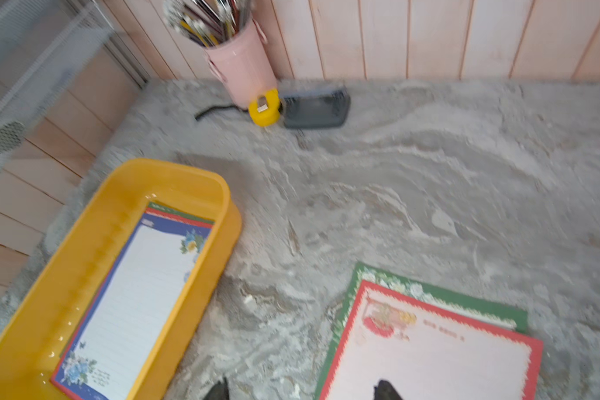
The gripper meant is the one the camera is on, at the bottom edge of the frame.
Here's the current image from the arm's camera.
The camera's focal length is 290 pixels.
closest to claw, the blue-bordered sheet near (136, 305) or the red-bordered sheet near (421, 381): the red-bordered sheet
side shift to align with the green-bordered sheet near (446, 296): right 148 millimeters
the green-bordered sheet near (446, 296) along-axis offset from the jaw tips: 186 millimeters
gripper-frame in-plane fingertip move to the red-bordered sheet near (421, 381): right 112 millimeters and down 158 millimeters
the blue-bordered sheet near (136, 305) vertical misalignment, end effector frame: down 185 millimeters
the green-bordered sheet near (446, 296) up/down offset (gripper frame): down 105 millimeters
